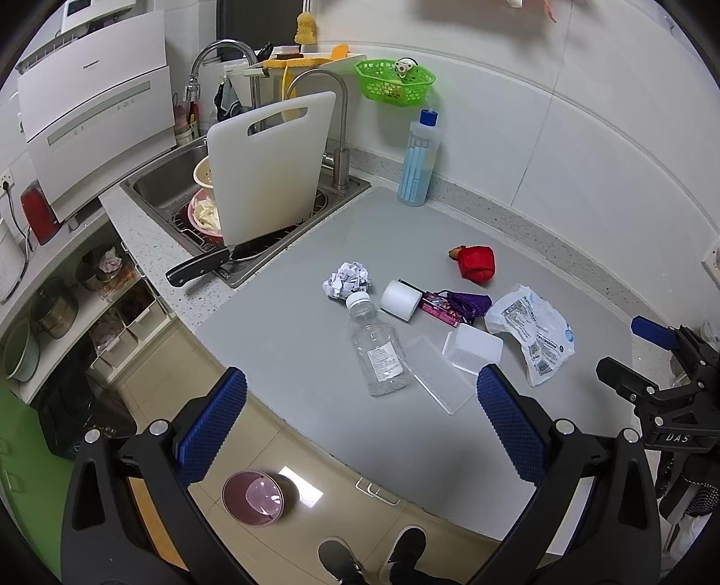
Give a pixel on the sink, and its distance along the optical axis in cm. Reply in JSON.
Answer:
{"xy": [162, 185], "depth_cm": 75.0}

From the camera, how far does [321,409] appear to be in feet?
0.98

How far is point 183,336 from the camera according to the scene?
1.21 meters

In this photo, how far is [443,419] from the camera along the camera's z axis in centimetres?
29.9

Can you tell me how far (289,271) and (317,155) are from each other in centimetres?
23.2

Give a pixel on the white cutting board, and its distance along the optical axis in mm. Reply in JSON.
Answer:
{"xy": [270, 167], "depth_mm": 390}

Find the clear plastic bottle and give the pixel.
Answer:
(378, 347)

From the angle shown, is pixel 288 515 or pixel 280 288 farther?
pixel 288 515

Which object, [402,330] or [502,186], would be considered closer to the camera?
[402,330]

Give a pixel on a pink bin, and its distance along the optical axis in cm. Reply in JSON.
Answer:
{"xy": [254, 497], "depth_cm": 73.7}

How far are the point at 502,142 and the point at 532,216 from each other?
6.63 inches

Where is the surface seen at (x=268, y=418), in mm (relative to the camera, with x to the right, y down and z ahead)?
(-377, 526, 1020)

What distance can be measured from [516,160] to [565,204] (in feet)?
0.44

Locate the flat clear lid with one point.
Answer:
[434, 376]

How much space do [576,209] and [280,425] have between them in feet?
3.94

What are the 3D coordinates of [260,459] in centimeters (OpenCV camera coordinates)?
(-39.3, 66.7, 90.4)

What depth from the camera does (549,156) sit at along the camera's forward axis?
389 millimetres

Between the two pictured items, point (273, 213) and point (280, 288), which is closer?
point (280, 288)

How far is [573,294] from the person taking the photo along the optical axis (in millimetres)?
452

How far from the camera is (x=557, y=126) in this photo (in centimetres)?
34.0

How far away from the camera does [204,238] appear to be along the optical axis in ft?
1.60

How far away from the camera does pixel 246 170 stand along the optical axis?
0.35 m
